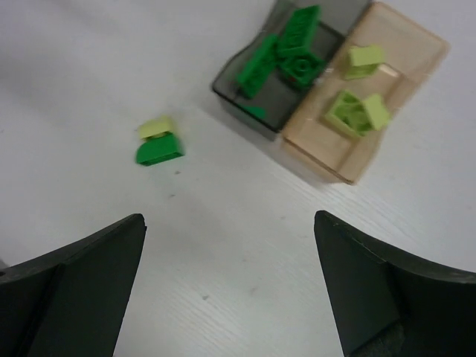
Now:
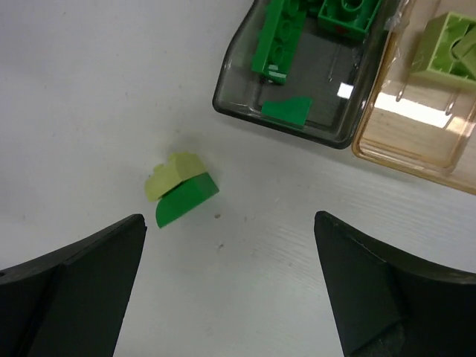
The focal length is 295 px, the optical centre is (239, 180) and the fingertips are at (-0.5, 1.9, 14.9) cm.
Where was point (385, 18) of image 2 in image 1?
[315, 79]
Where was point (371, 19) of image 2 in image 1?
[309, 78]
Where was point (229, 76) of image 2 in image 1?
[224, 77]
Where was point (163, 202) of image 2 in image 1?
[147, 144]
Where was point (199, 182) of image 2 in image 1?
[175, 141]
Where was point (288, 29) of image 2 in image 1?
[263, 67]
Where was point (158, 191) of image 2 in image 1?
[146, 134]
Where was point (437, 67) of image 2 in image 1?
[336, 115]
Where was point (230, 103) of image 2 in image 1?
[221, 91]
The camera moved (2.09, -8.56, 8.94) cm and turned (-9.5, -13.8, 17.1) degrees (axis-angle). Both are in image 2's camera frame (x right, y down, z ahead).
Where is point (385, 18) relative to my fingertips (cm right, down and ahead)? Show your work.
Same point in image 1: (315, 79)
Lens distortion: small
Without the rotation = (315, 79) rotated by (9.5, 13.8, -17.1) degrees = (358, -25)
Parallax in y = -25 - 18 = -43 px
Pixels from centre = -25 - 180 = -205 px
Depth = (focal length * move down - pixels from centre * move ahead) / parallax = (295 * (-8.56) - (-205) * 8.94) / (-43) = (-2525.2 - (-1832.7)) / (-43) = -692.5 / (-43) = 16.1 cm
Right of the camera ≈ 8.1 cm
Down from the camera ≈ -9.0 cm
Offset = (right, down, depth) - fingertips = (8.1, -9.0, 16.1) - (-0.5, 1.9, 14.9) = (8.6, -10.9, 1.2) cm
Is that point where the fingertips would close? no
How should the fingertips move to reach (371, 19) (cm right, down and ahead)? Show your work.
Same point in image 1: (309, 78)
Lens distortion: small
Without the rotation = (309, 78) rotated by (9.5, 13.8, -17.1) degrees = (351, -23)
Parallax in y = -23 - 19 = -42 px
Pixels from centre = -23 - 180 = -203 px
Depth = (focal length * move down - pixels from centre * move ahead) / parallax = (295 * (-8.56) - (-203) * 8.94) / (-42) = (-2525.2 - (-1814.82)) / (-42) = -710.38 / (-42) = 16.9 cm
Right of the camera ≈ 7.7 cm
Down from the camera ≈ -9.4 cm
Offset = (right, down, depth) - fingertips = (7.7, -9.4, 16.9) - (-0.5, 1.9, 14.9) = (8.2, -11.3, 2.0) cm
Is that point where the fingertips would close? no
